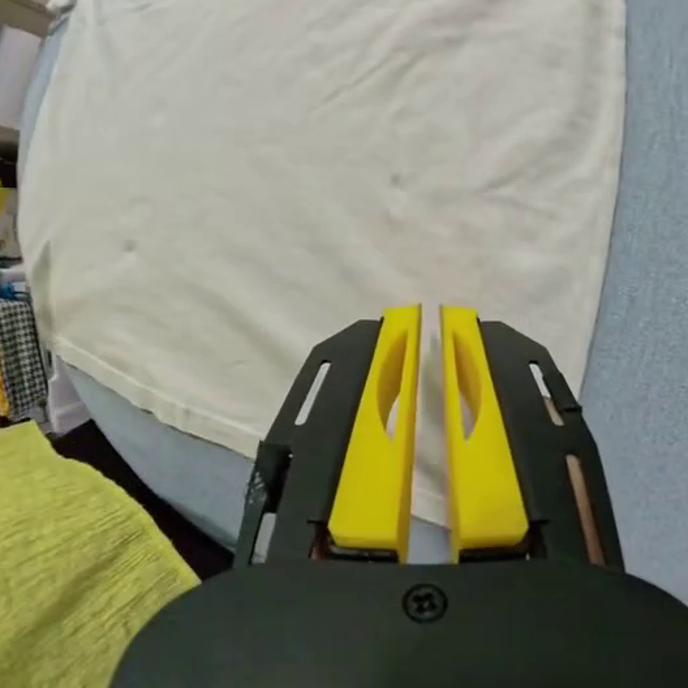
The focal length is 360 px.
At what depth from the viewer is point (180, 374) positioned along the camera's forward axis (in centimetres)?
32.3

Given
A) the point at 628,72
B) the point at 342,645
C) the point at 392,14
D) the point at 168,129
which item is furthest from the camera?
the point at 168,129

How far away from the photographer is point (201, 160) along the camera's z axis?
0.280m

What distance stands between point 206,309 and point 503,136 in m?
0.259

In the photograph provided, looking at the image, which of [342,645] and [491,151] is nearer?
[342,645]

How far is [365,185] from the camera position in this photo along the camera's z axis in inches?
9.18

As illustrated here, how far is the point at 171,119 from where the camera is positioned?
11.34 inches

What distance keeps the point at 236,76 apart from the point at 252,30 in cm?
4.7

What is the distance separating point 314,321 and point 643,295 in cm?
22.8

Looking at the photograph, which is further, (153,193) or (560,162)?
(153,193)

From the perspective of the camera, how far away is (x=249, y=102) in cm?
25.6

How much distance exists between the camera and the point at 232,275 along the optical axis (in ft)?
0.929

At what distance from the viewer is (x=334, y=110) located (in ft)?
0.761

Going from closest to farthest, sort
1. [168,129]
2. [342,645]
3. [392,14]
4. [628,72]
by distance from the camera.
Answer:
[342,645], [628,72], [392,14], [168,129]

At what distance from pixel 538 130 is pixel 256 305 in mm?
235

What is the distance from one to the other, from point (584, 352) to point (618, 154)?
134 mm

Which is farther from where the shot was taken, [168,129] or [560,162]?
[168,129]

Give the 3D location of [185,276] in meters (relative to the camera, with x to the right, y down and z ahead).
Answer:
(-0.138, -0.055, 0.302)

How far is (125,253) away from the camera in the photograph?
328 millimetres

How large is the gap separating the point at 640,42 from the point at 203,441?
48.8 cm

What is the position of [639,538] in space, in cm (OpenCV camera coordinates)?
(22.6, 16.5, 20.2)

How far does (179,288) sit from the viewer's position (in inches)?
12.08

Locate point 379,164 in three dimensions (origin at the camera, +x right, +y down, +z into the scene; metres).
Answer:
(0.020, -0.120, 0.227)
